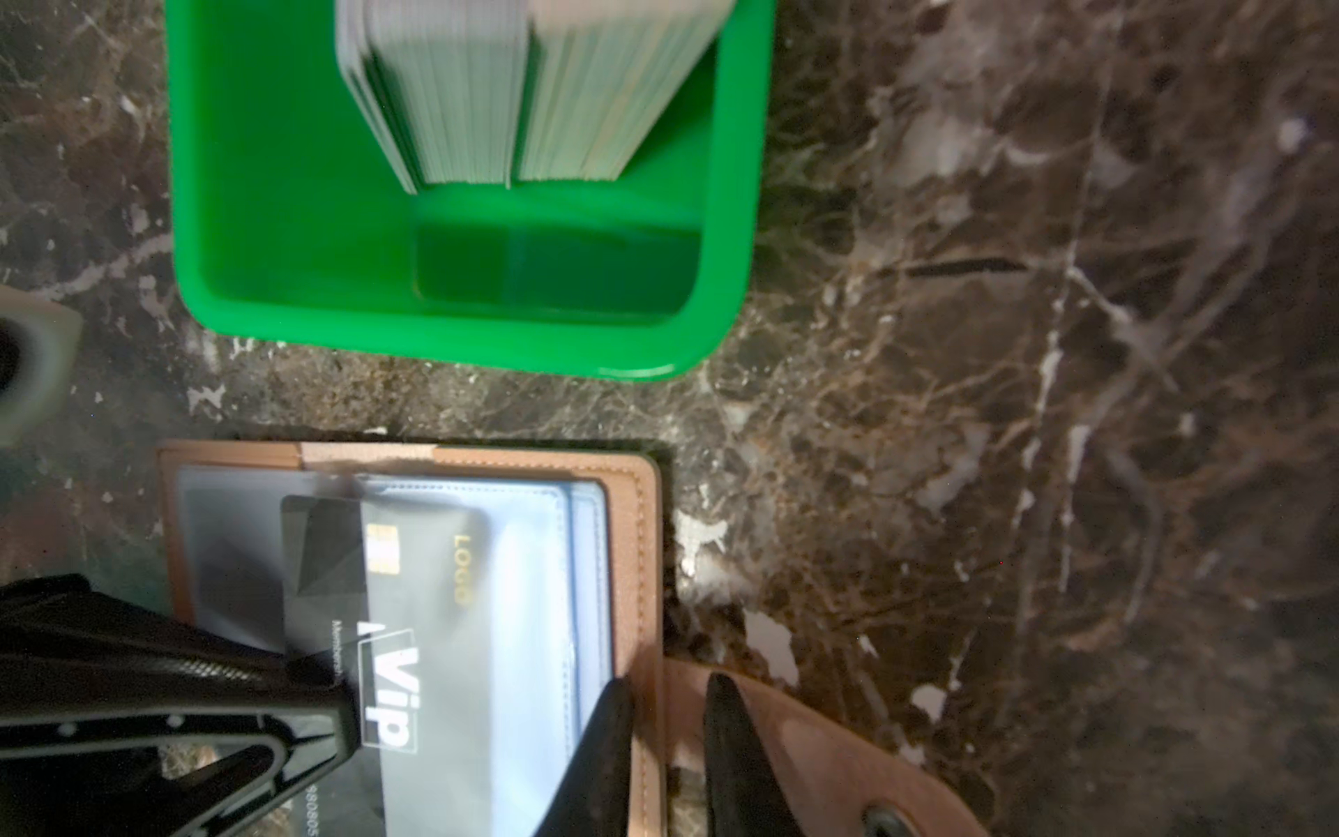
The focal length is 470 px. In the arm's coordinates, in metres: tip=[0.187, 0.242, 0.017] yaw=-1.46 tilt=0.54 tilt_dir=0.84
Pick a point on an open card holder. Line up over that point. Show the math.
Open card holder: at (646, 579)
Going straight down, the gripper lands at: (663, 695)
Gap right in the picture ≈ -0.004 m
Gap up in the picture ≈ 0.023 m
Picture right, in the arm's axes = (cos(yaw), sin(yaw)) = (cos(-1.46), sin(-1.46)) = (0.111, -0.994)
Picture up, in the arm's axes = (-sin(yaw), cos(yaw)) = (0.994, 0.111)
Move = gap right · picture right + gap up · picture up = -0.004 · (0.111, -0.994) + 0.023 · (0.994, 0.111) = (0.022, 0.007) m
Target = tip + move = (0.187, 0.242) + (0.022, 0.007) = (0.209, 0.249) m
Length of the move = √(0.022² + 0.007²) = 0.023 m
Lined up already (within 0.02 m)? 0.023 ≥ 0.02, so no
